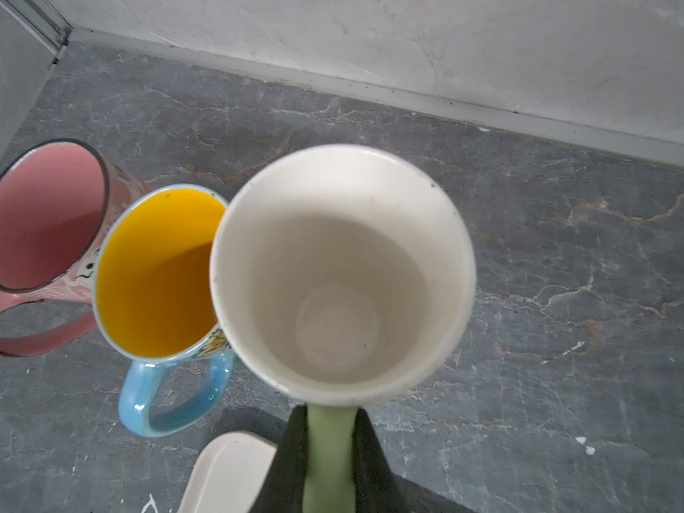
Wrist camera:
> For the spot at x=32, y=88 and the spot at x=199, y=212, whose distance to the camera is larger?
The spot at x=32, y=88
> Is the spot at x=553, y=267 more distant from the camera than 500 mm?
No
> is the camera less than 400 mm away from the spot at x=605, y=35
Yes
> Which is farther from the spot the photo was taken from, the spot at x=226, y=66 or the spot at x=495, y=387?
The spot at x=226, y=66
